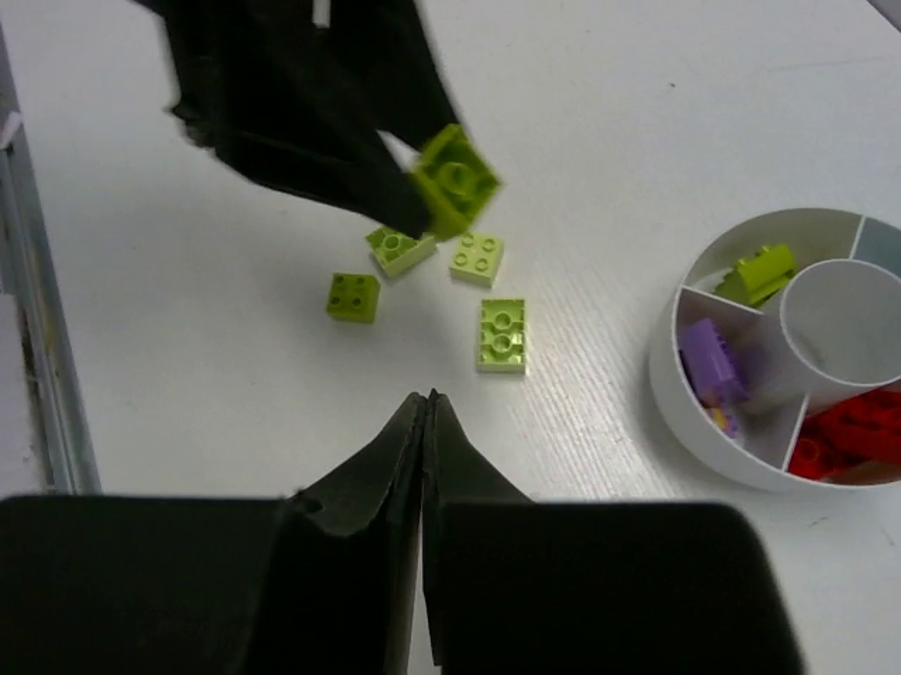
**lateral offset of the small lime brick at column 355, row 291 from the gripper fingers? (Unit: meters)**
Looks like 0.06 m left.

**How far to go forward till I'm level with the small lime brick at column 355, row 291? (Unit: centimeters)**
About 20 cm, forward only.

